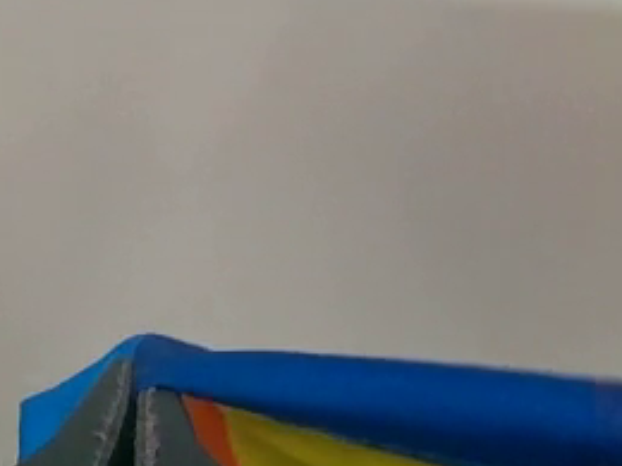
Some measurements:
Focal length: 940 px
From the lens, point (37, 56) is about 0.607 m away.
Comparing point (221, 123) with point (56, 333), the nearer to the camera is point (221, 123).
The range from the camera to point (61, 180) is 0.656 m.
The camera is separated from point (443, 161) by 0.631 m.
Point (443, 161) and point (400, 39) sit about 0.090 m from each other.
Point (400, 39) has a depth from the camera of 0.588 m.
